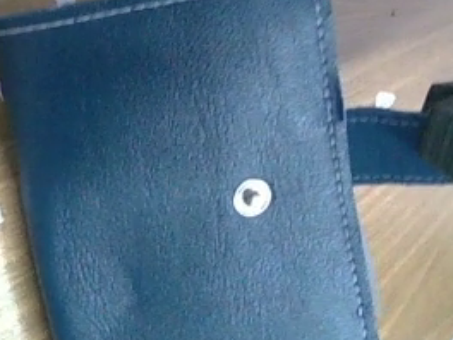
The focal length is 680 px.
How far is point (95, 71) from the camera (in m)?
0.145
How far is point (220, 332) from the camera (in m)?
0.159
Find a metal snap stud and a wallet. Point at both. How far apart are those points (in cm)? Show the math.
Metal snap stud: pixel (253, 196), depth ≈ 15.5 cm
Wallet: pixel (187, 133), depth ≈ 15.0 cm
Difference in the image plane ≈ 2.1 cm
Depth difference = 15.5 - 15.0 = 0.5 cm
Total distance = √(difference in the image plane² + depth difference²) = √(2.1² + 0.5²) = 2.2 cm
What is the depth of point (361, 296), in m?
0.165
